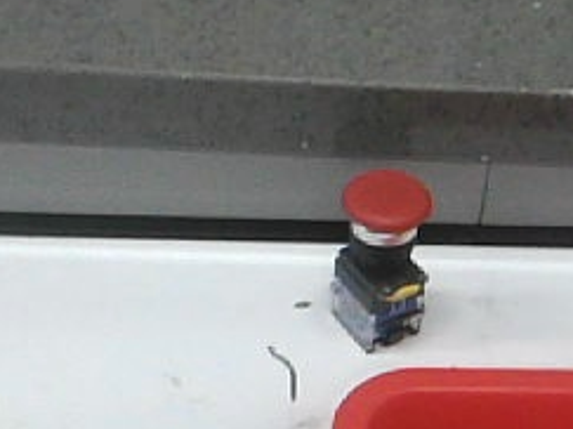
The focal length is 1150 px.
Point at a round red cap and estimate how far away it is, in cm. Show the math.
Location: (383, 199)
Edge pixels: (343, 201), (432, 201)
Size in the image = 432 − 343 = 89 px
True size ≈ 3.8 cm
Depth = focal length × true size ÷ size in the image = 1150 × 3.8 ÷ 89 = 49.1 cm
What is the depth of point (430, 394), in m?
0.464
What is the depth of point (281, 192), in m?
0.562
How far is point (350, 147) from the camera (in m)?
0.534
